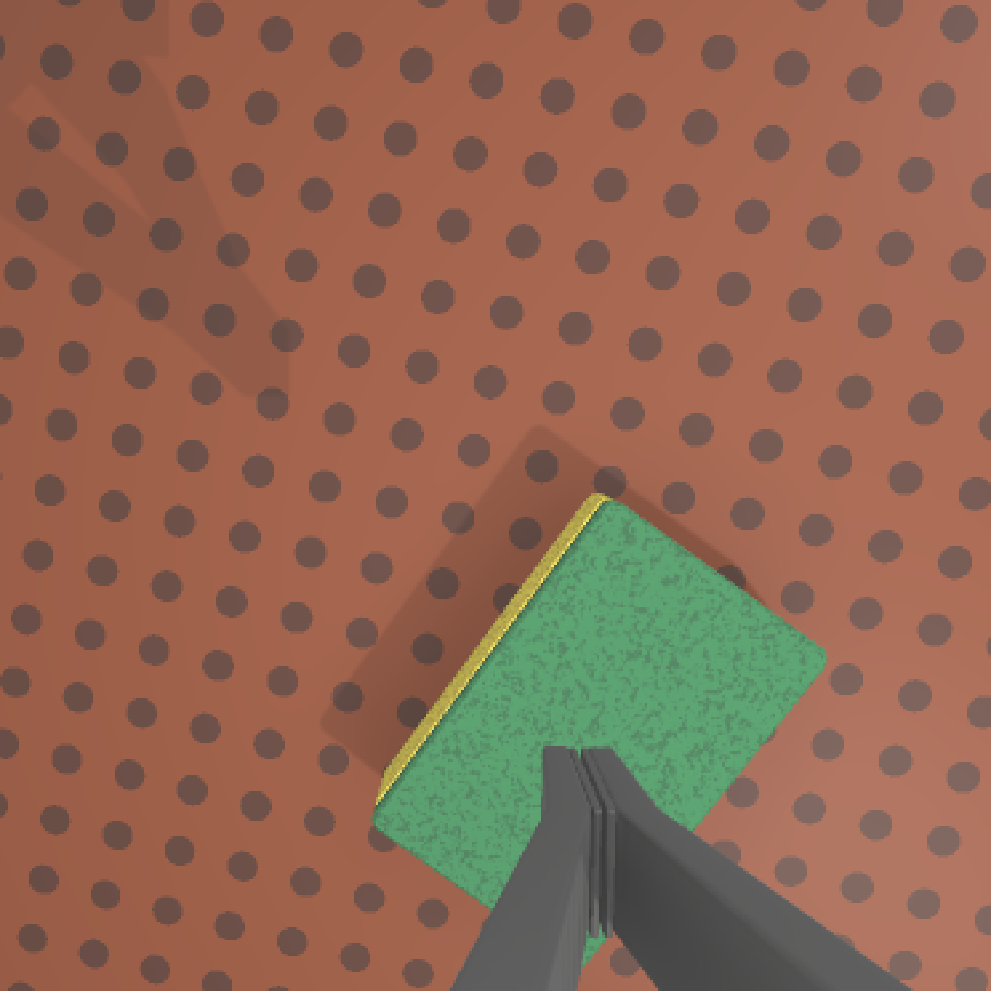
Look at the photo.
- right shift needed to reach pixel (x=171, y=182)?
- No
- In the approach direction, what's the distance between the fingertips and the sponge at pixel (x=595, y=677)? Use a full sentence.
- The fingertips would draw even with the sponge at pixel (x=595, y=677) after a forward move of 8.3 centimeters.
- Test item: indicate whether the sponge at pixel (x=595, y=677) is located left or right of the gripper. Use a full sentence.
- Relative to my fingers, the sponge at pixel (x=595, y=677) is on my right.
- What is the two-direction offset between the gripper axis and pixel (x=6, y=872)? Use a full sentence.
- In the wrist camera view, aligning the jaws with pixel (x=6, y=872) takes a move of 16.4 centimeters to the left and 8.1 centimeters down.
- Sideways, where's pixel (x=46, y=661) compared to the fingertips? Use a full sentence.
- Measured left/right from the fingertips, pixel (x=46, y=661) sits 14.7 centimeters to the left.
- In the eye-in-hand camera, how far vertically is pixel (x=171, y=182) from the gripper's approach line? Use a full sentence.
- To bring the jaws onto pixel (x=171, y=182) vertically in the wrist view, the gripper should travel 13.4 centimeters up.
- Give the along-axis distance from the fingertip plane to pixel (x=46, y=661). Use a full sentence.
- In the pointing direction, the distance still to close between the jaws and pixel (x=46, y=661) is 11.9 centimeters.
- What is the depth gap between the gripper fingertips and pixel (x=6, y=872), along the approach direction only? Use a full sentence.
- Moving straight along its axis, the tool tip reaches the level of pixel (x=6, y=872) after 12.0 centimeters.
